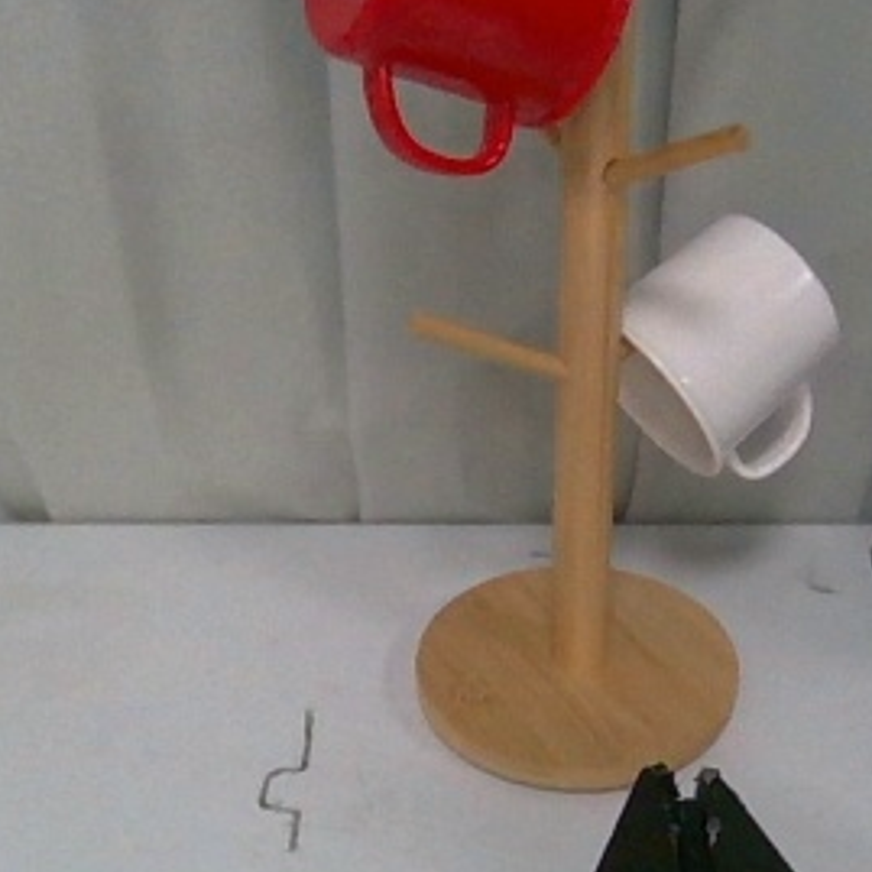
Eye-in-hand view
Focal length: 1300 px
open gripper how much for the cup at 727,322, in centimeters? 8.3 cm
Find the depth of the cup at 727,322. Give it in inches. 17.2 in
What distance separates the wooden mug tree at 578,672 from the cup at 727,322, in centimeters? 14.7 cm
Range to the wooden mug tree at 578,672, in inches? 19.5 in
